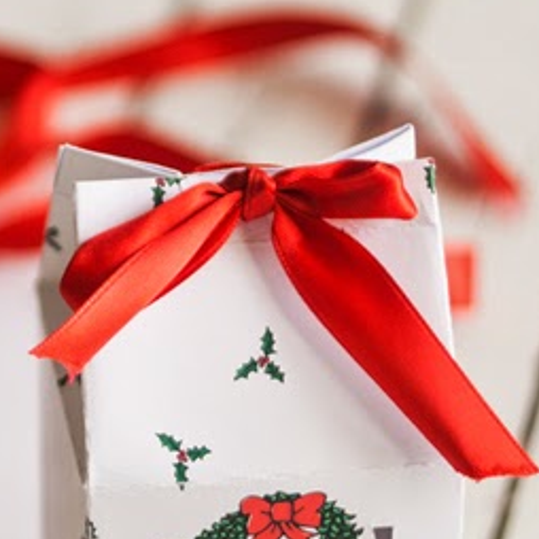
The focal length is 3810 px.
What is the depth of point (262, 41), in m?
0.905
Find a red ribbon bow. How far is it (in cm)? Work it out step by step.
Pixel: (310, 272)
Opposite edges: (115, 225), (535, 467)
Span in pixels = sqrt((535 - 115)^2 + (467 - 225)^2) = 485 px
Actual span ≈ 7.7 cm
Depth = focal length * actual span / span in pixels = 3810 * 7.7 / 485 = 60.5 cm
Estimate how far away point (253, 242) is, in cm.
61.2
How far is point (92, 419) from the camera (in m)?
0.608
